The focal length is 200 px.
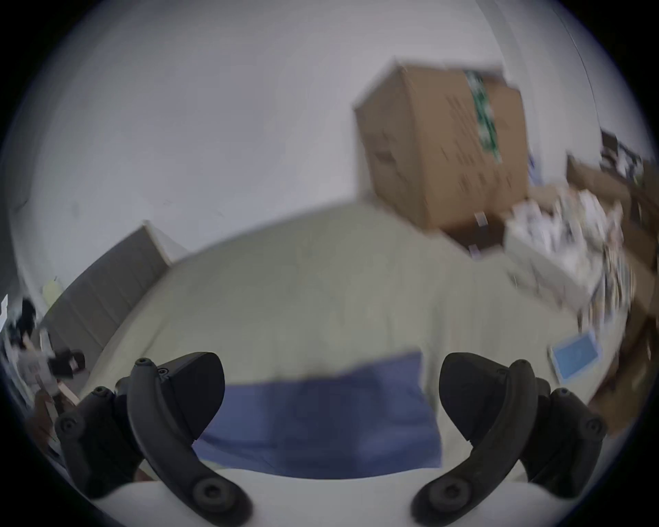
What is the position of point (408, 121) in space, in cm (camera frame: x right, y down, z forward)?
(22.4, -40.3, 42.6)

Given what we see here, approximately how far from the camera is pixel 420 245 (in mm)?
514

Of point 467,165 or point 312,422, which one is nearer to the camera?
point 312,422

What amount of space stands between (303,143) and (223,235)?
2.377 ft

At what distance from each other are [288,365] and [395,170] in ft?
2.386

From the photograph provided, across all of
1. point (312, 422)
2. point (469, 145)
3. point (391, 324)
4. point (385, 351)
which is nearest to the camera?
point (312, 422)

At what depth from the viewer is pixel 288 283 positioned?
20.97 inches

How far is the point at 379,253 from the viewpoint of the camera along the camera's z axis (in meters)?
0.538

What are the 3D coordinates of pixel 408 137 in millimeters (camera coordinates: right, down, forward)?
(234, -373, 467)

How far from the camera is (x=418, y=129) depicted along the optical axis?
1.315 ft

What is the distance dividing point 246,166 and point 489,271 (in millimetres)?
1133

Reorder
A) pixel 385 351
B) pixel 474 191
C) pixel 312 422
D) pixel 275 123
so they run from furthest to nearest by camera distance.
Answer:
pixel 275 123 > pixel 474 191 > pixel 385 351 > pixel 312 422

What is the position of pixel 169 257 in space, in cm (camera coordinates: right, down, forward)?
(-116.9, -4.9, 111.3)

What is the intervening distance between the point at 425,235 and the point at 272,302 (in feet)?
1.594

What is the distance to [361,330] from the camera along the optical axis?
0.340 m

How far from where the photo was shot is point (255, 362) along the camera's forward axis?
1.084 feet

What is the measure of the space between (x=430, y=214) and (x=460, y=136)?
0.261 metres

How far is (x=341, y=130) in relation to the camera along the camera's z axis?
87.2 centimetres

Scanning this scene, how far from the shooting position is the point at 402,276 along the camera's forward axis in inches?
16.94

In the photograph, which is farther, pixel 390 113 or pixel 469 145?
pixel 390 113

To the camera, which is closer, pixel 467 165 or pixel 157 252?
pixel 467 165

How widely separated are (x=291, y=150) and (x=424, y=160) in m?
0.721

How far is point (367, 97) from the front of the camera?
60.7cm
